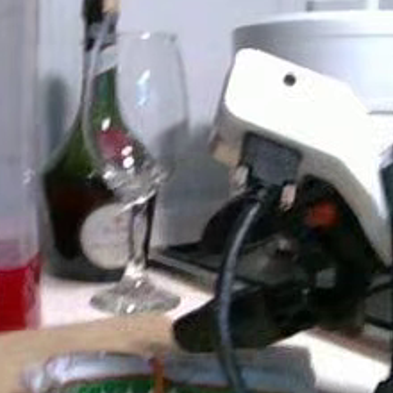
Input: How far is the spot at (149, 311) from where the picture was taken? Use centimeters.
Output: approx. 52.1 cm
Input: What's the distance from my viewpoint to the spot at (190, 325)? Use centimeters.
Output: approx. 32.9 cm
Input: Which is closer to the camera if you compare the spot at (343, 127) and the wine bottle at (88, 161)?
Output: the spot at (343, 127)
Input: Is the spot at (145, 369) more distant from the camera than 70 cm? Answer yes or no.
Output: no
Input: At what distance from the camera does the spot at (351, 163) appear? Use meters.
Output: approx. 0.272 m
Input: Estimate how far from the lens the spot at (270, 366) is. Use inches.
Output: approx. 13.5 in
